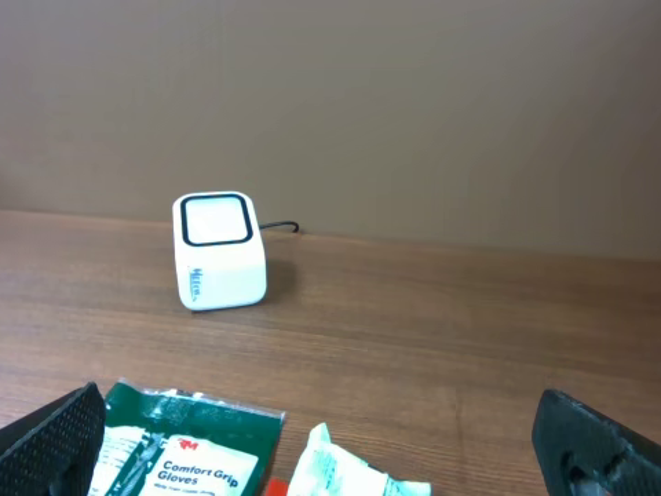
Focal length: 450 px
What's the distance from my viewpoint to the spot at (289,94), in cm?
55.7 centimeters.
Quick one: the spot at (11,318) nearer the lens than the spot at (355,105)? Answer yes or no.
Yes.
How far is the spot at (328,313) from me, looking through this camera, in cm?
45.8 centimeters.
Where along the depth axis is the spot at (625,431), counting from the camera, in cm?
7.3 centimeters.
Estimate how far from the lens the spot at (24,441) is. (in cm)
6.9 centimeters.
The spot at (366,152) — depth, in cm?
57.9 centimeters.
